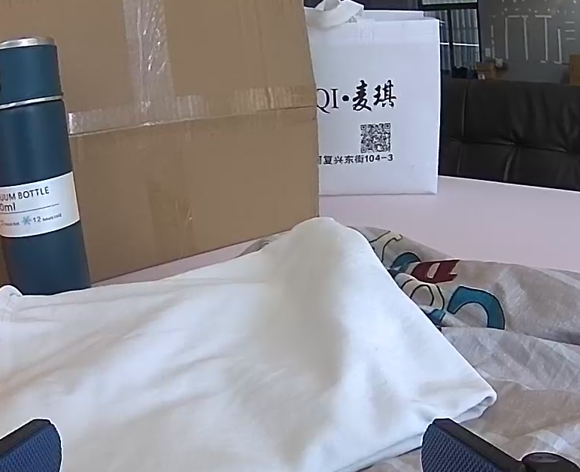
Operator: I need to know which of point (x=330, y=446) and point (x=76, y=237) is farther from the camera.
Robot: point (x=76, y=237)
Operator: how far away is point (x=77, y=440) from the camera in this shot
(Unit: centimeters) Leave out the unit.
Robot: 20.2
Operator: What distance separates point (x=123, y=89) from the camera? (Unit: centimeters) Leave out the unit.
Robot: 47.6
